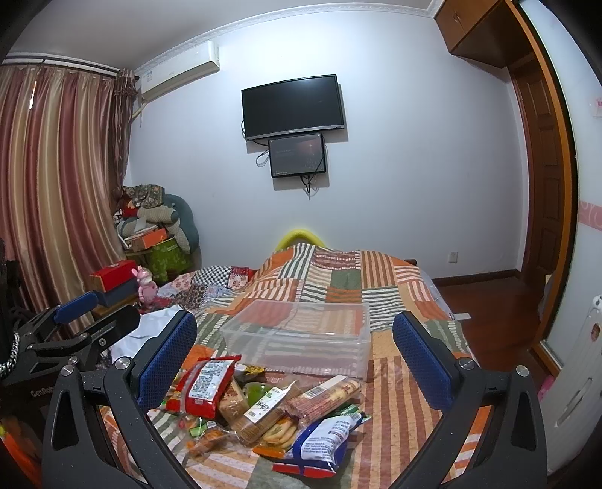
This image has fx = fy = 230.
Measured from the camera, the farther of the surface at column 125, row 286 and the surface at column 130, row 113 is the surface at column 130, row 113.
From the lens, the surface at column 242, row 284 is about 1.21 m away.
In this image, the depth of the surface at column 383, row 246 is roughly 1.69 m.
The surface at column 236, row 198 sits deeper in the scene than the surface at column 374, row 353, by 1.41 m.
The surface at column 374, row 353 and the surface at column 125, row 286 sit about 1.26 m from each other.
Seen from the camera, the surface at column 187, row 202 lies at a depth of 1.86 m.
